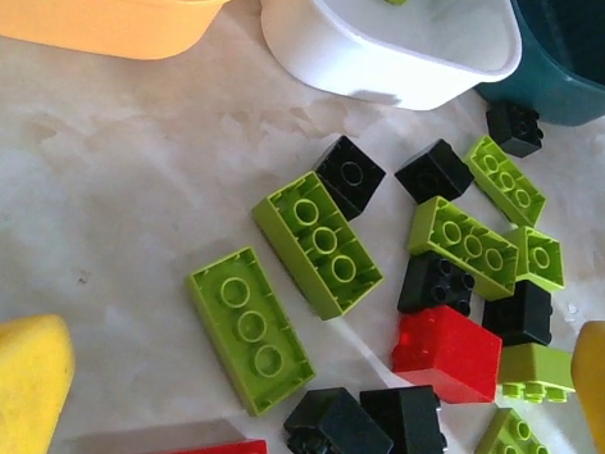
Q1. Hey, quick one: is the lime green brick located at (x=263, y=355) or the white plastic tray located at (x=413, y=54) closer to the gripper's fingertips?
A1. The lime green brick

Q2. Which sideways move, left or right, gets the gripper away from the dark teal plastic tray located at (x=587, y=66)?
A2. Left

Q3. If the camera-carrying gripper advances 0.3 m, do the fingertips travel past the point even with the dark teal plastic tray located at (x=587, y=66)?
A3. Nope

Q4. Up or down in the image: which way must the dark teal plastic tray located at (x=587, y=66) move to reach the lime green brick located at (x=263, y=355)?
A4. Down

